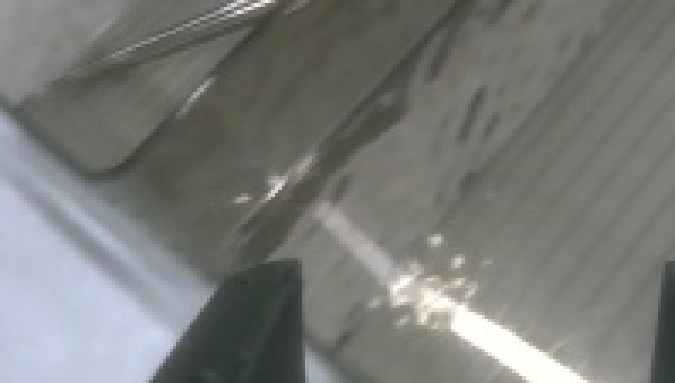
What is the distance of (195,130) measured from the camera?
0.706ft

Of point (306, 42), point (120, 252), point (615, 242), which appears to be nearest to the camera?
point (615, 242)

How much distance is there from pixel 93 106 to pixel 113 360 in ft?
0.40

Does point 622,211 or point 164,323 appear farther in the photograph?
point 164,323

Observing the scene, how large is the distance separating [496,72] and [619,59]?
0.04 m

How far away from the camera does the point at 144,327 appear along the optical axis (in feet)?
0.89

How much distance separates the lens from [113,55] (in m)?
0.35

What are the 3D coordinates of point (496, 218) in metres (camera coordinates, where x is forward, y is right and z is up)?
(0.247, 0.054, -0.009)

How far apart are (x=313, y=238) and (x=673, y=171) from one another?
0.13 meters

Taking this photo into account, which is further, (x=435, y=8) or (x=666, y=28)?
(x=435, y=8)

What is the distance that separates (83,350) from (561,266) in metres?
0.17

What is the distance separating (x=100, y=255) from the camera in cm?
29.4

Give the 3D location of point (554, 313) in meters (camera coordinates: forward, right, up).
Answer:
(0.224, 0.068, -0.038)

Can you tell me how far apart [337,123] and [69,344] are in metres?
0.13

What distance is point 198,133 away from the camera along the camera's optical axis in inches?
8.56

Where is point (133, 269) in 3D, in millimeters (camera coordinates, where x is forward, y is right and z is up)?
(286, -76, -30)

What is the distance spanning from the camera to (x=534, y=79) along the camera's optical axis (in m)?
0.27

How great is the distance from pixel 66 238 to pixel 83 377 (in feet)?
0.20

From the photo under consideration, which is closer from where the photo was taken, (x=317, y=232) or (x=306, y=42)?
(x=317, y=232)

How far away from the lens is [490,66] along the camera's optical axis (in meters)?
0.28

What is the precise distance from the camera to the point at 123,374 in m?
0.26

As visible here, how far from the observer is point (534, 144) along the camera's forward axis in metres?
0.26

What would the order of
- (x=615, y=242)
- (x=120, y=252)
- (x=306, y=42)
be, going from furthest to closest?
(x=306, y=42)
(x=120, y=252)
(x=615, y=242)
